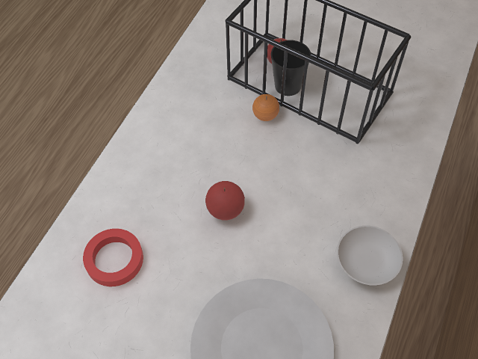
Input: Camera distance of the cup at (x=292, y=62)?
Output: 1.367 meters.
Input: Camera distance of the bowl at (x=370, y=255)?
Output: 1.147 meters.
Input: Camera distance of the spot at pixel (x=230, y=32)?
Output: 1.484 meters.
